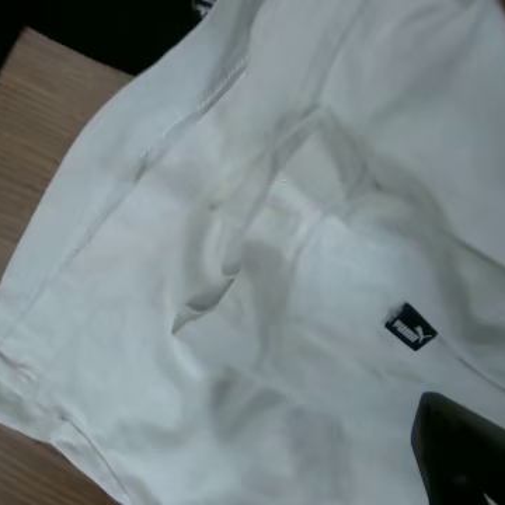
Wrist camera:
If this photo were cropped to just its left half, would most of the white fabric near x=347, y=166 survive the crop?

no

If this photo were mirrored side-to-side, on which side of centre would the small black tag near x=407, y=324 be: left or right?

left

